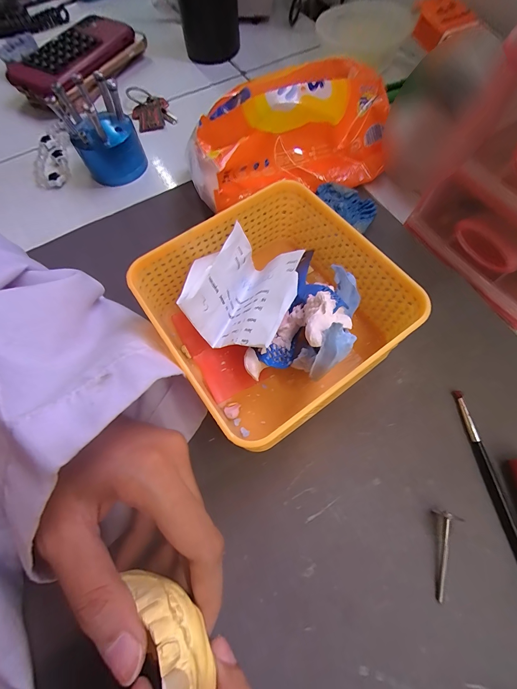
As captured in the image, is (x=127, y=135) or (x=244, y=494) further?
(x=127, y=135)

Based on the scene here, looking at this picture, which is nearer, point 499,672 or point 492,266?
point 499,672

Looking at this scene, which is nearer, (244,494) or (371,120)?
(244,494)

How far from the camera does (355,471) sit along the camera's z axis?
18.1 centimetres

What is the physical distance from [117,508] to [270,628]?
0.106 metres

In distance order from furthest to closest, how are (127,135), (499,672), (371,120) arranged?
(127,135)
(371,120)
(499,672)

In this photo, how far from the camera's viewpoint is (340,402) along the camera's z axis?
0.197 m

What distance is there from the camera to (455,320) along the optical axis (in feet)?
0.713

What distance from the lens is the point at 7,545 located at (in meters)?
0.165

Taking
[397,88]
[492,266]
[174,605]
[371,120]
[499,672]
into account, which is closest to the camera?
[174,605]

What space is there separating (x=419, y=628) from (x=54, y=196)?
0.451 m

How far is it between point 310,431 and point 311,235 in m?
0.141

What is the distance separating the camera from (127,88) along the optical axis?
1.107ft

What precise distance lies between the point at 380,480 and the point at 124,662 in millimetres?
148

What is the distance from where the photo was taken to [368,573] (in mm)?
161

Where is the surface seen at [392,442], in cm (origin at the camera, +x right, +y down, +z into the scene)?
(8.7, 6.3, 18.7)

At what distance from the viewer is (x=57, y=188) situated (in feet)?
0.974

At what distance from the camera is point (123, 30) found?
0.363 m

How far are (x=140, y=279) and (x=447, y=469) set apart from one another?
0.223 m

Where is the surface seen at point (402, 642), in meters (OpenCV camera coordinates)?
(0.075, 0.154, 0.149)

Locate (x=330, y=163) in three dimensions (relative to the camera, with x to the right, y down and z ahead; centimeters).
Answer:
(6.5, -16.1, 25.8)

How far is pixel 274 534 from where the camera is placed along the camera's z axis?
0.170 metres

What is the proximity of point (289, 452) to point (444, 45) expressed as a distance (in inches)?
16.41
